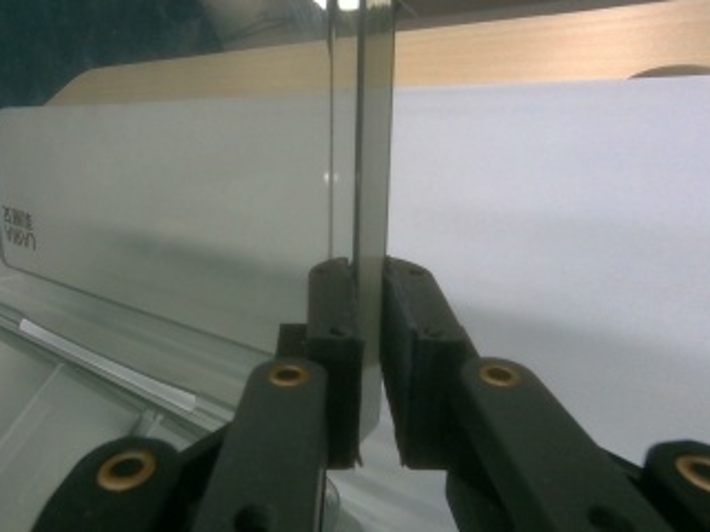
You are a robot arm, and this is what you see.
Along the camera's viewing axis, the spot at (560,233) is 6.9 inches out.
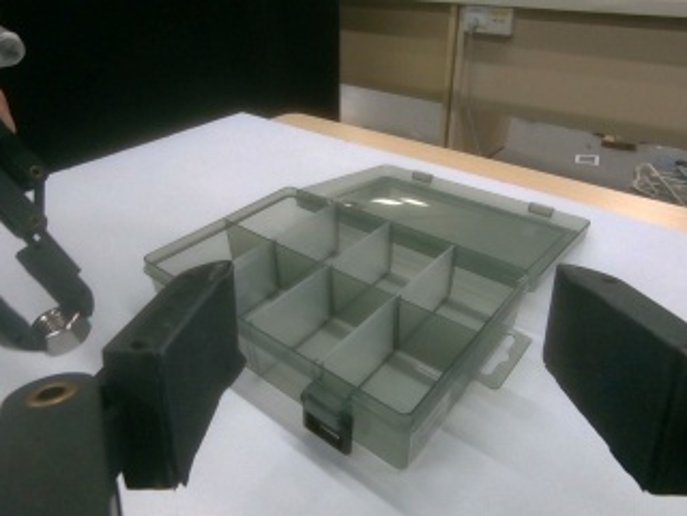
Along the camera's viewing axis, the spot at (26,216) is 8.0 inches out.
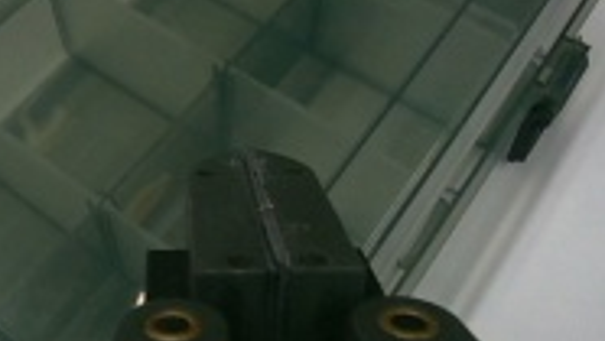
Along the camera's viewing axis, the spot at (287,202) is 3.9 inches out.
